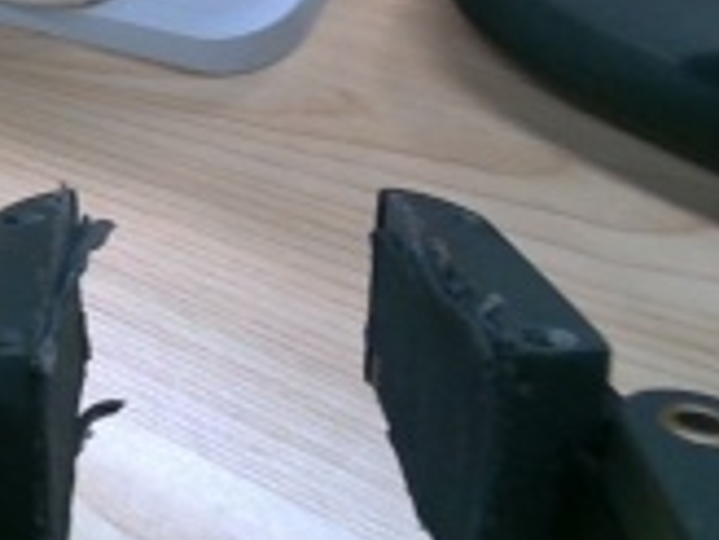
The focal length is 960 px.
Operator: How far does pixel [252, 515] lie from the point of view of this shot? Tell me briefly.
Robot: It's roughly 18 cm from the lens.
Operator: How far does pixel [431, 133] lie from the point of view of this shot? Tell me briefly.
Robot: It's roughly 23 cm from the lens.
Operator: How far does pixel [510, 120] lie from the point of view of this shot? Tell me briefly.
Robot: It's roughly 23 cm from the lens.
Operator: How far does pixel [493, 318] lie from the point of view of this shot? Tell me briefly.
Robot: It's roughly 8 cm from the lens.
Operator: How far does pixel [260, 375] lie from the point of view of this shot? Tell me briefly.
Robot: It's roughly 20 cm from the lens.
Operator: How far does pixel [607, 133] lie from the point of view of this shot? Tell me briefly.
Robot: It's roughly 23 cm from the lens.
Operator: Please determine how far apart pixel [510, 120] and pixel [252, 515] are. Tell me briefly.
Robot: It's about 11 cm.
